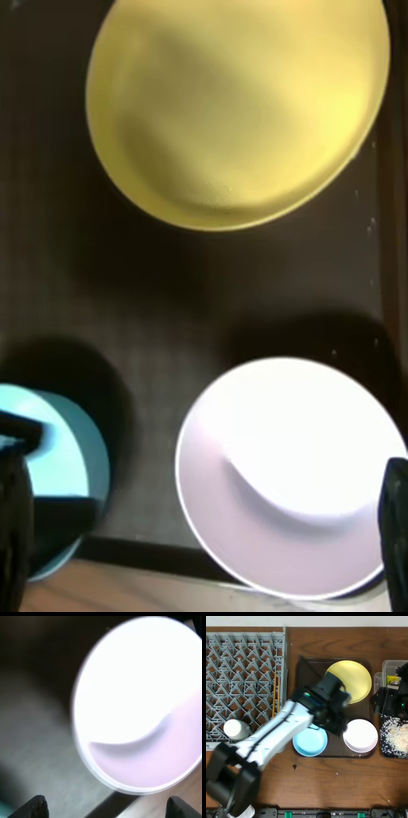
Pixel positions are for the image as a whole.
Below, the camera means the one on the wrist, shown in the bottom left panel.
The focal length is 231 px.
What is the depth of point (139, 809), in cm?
23.4
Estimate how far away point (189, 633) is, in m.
0.163
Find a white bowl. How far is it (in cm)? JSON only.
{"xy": [148, 706], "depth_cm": 20.7}
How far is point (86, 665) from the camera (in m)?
0.147
